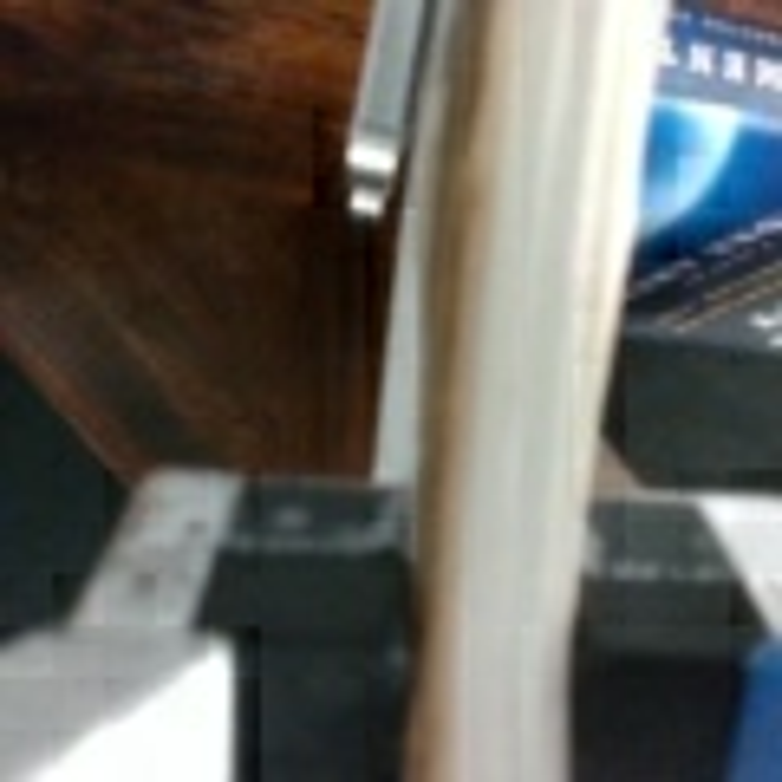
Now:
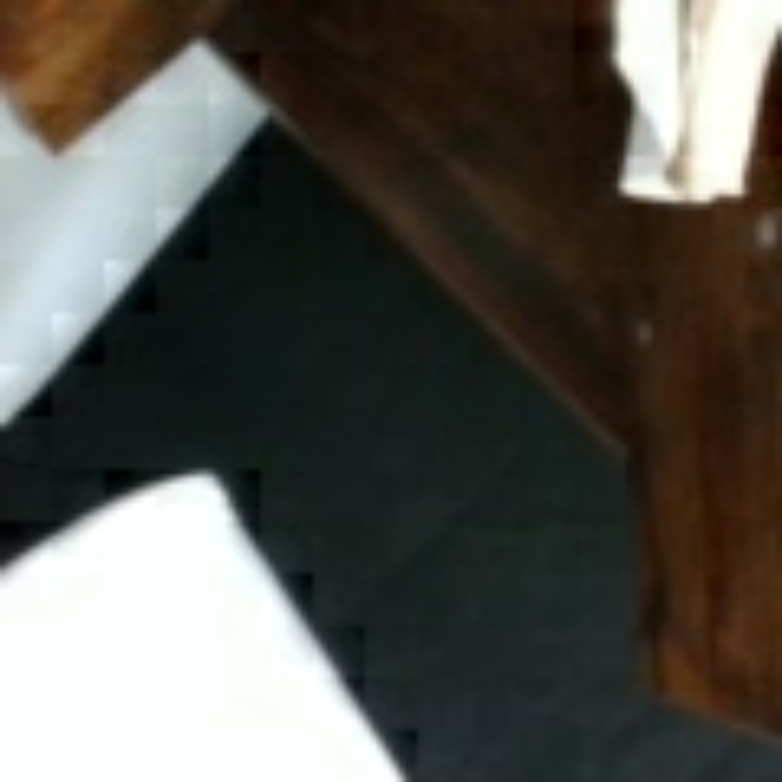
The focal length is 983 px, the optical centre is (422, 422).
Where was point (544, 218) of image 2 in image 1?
[222, 400]
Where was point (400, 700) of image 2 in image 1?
out of view
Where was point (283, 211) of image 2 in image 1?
out of view
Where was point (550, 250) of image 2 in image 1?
[227, 435]
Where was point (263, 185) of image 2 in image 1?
out of view
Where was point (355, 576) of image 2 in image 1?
out of view
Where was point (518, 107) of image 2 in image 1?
[203, 281]
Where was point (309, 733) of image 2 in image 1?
out of view
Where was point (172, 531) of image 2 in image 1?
out of view
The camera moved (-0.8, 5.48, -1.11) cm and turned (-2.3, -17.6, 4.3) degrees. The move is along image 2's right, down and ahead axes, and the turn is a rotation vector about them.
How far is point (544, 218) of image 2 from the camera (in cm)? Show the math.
Same point in image 1: (222, 400)
Lens distortion: small
Without the rotation = (222, 400) rotated by (2.3, 17.6, -4.3) degrees = (524, 364)
Disparity in y = 364 - 218 = 146 px
Pixels from centre = 364 - 422 = -58 px
Depth = (focal length * move down - pixels from centre * move ahead) / disparity = (983 * 5.48 - (-58) * (-1.11)) / 146 = (5386.84 - 64.38) / 146 = 5322.46 / 146 = 36.5 cm
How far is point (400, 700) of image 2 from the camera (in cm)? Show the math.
Same point in image 1: out of view, so can't triangulate
Depth ≈ 63.3 cm
